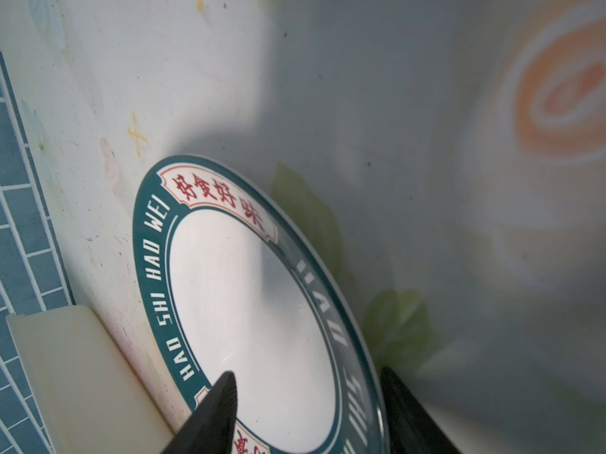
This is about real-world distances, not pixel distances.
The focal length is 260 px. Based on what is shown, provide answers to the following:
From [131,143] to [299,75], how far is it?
5.76 inches

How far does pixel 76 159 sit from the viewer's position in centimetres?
26.7

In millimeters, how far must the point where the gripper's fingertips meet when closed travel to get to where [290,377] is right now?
25

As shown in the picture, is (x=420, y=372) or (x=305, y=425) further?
(x=305, y=425)

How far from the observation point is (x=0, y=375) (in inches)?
20.37

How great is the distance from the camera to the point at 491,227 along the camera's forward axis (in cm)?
6.2

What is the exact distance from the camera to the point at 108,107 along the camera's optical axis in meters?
0.184

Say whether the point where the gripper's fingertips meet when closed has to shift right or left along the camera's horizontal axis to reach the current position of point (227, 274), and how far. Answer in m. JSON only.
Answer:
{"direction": "left", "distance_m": 0.037}

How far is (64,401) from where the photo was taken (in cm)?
28.9

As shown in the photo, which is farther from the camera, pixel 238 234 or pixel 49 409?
pixel 49 409

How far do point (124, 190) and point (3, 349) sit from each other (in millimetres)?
601

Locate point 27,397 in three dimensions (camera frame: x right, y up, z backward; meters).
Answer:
(-0.637, -0.368, -0.575)

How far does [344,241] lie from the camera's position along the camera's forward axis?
0.089m

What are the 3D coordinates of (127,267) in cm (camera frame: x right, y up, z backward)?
(-17.6, -3.9, -25.4)

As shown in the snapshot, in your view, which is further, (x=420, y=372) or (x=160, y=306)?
(x=160, y=306)

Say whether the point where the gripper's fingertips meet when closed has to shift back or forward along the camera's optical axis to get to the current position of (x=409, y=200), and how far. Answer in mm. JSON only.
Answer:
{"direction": "back", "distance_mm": 20}

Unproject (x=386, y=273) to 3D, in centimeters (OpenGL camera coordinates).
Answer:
(2.7, -1.4, -8.2)

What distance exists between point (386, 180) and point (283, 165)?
0.131 feet

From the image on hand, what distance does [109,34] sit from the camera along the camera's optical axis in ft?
0.515

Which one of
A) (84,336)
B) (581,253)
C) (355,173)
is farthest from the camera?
(84,336)

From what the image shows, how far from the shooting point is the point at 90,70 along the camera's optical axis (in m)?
0.188

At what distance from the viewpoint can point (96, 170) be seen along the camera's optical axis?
0.238 metres

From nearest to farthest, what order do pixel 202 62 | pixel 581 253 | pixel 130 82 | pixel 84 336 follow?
1. pixel 581 253
2. pixel 202 62
3. pixel 130 82
4. pixel 84 336

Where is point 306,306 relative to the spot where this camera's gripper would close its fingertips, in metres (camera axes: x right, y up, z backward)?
(0.002, 0.025, -0.006)

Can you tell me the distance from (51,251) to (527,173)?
701 millimetres

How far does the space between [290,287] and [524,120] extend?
0.271 feet

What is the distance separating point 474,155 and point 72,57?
0.280 meters
